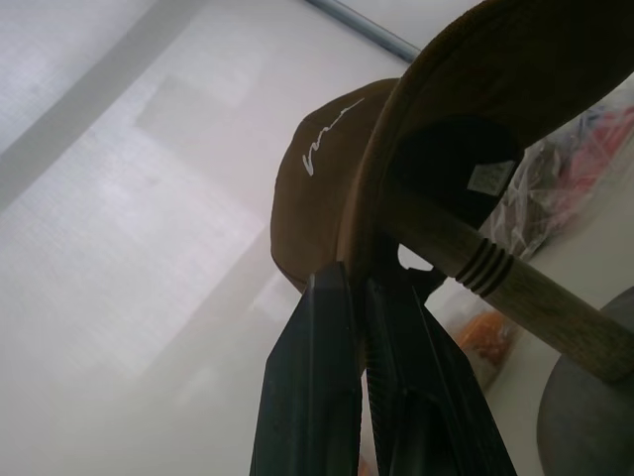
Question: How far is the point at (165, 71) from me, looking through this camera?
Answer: ~77.9 centimeters.

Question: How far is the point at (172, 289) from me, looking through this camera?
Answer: ~70.0 centimeters.

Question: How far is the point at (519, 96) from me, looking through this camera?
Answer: ~12.5 centimeters.

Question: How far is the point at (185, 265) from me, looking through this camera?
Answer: ~71.1 centimeters.

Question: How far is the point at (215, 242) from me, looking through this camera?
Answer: ~72.4 centimeters.

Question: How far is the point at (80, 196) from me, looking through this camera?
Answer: ~71.6 centimeters.

